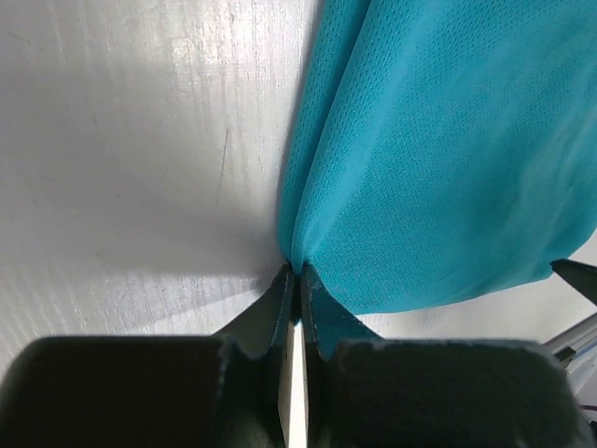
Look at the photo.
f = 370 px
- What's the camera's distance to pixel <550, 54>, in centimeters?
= 15.0
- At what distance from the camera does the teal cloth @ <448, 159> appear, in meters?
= 0.156
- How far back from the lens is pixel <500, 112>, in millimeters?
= 155
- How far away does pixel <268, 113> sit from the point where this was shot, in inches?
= 4.5
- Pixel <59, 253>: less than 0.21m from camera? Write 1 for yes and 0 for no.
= 1
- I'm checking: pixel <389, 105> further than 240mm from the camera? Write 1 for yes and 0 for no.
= 0
